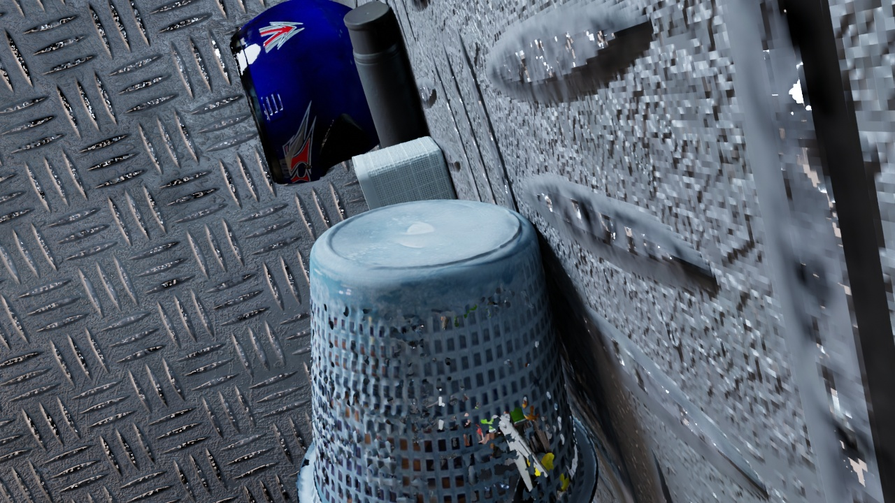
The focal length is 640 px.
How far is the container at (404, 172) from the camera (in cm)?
84.0
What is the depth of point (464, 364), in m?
0.928
